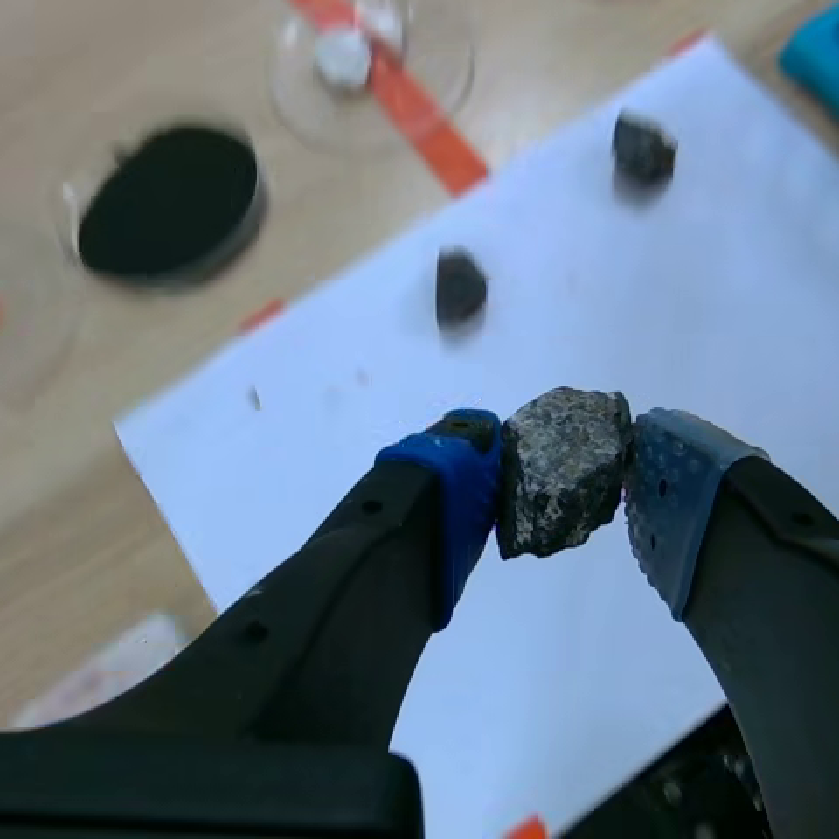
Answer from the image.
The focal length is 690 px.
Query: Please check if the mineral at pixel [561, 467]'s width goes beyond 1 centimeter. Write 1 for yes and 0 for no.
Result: 1
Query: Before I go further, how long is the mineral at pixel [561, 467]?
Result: I make the mineral at pixel [561, 467] about 3.5 centimeters.
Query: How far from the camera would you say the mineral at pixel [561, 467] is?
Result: Roughly 13.2 centimeters.
